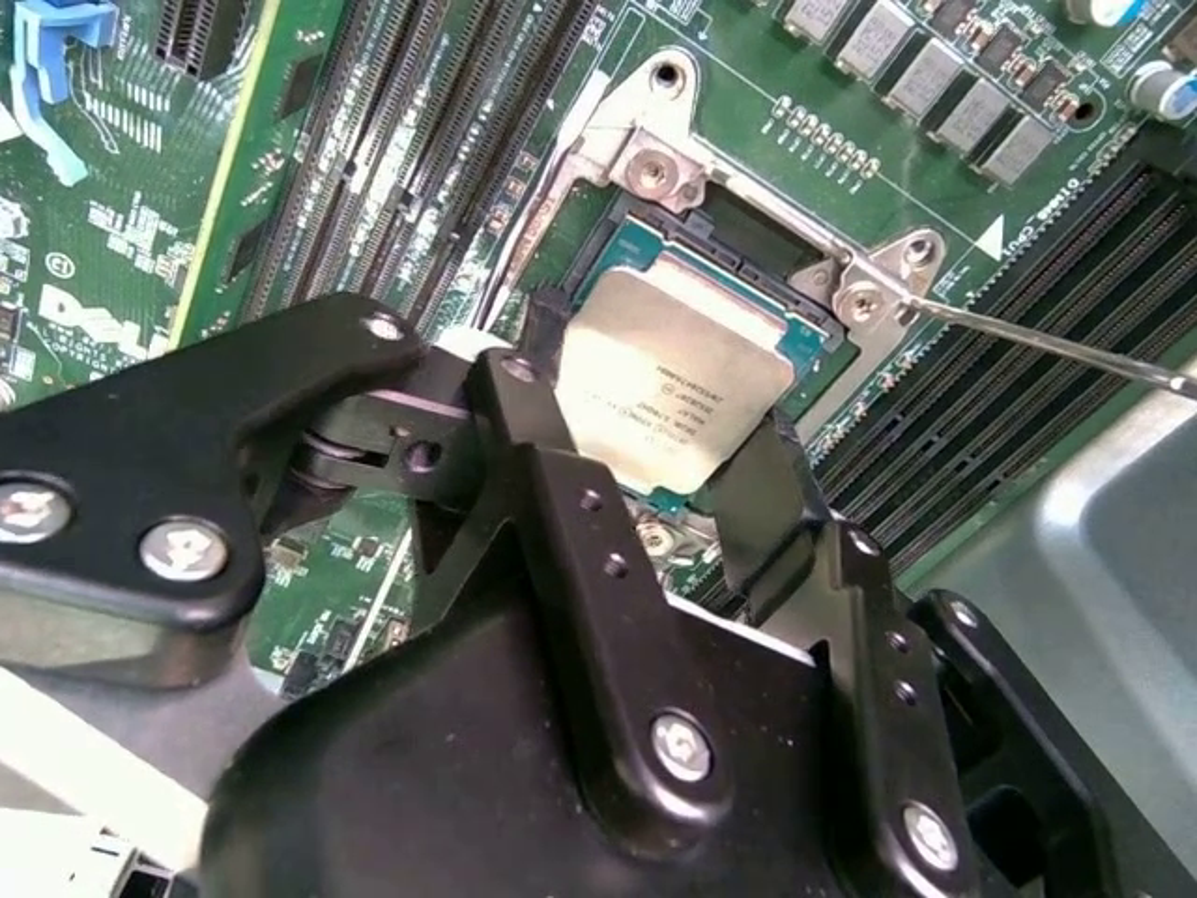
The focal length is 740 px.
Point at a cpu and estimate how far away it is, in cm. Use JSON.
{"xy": [664, 386], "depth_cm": 14.4}
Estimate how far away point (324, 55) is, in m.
0.115
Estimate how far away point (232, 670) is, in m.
0.065
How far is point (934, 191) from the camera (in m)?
0.130
